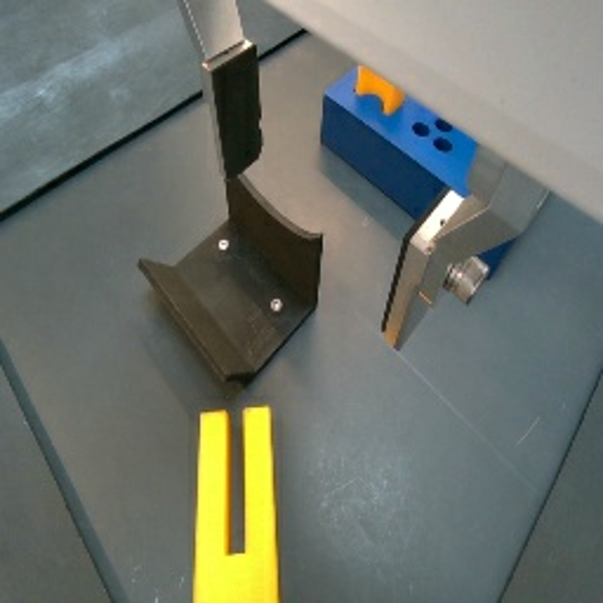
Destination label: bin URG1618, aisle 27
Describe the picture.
A robot gripper is above a grey surface with a black cradle-like holder, a yellow forked piece and a blue block with holes.

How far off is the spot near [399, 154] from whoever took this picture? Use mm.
377 mm.

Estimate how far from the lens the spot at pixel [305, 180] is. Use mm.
423 mm.

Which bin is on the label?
The label says bin URG1618.

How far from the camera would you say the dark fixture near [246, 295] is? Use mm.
341 mm.

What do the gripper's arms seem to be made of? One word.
Metal

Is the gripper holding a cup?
No, it isn't.

